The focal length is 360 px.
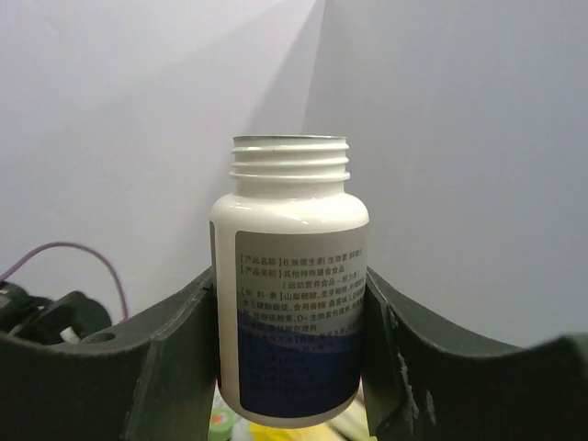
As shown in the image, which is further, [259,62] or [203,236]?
[203,236]

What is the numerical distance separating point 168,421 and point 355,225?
0.212ft

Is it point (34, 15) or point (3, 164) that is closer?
point (34, 15)

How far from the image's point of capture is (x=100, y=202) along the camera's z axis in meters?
0.787

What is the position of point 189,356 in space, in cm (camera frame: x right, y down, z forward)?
(-2.6, 3.3, 9.0)

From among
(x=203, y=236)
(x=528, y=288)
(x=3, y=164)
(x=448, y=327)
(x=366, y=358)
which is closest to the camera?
(x=448, y=327)

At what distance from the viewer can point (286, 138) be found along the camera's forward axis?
0.307 feet

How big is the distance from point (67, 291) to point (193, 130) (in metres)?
0.465

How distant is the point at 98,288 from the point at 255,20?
736mm

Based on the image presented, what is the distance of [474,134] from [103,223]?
79.4 cm

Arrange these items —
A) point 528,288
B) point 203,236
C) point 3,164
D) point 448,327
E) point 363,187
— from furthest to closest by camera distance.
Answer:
point 203,236 → point 363,187 → point 3,164 → point 528,288 → point 448,327

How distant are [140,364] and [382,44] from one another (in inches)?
35.03

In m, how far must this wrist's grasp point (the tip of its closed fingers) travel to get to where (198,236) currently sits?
0.861

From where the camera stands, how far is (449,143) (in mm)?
700

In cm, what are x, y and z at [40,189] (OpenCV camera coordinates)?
(-50.3, -6.9, 70.8)

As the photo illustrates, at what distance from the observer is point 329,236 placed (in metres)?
0.095

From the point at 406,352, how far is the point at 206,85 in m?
0.862

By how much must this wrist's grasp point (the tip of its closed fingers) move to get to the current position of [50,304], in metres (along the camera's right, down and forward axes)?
(-0.317, 0.085, 0.316)

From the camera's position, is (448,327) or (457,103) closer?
(448,327)

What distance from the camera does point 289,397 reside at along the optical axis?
0.103 metres

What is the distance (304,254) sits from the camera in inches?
3.69

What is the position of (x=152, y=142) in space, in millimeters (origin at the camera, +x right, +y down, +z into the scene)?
(-319, -183, 805)

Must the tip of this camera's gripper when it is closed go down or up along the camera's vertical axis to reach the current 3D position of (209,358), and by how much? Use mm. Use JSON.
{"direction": "down", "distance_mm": 22}

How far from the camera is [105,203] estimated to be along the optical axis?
0.793 metres

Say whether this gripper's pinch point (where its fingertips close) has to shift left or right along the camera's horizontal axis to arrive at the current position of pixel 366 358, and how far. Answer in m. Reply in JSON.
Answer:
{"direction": "right", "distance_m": 0.025}

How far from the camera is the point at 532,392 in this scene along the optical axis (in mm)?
41

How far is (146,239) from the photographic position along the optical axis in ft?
2.889
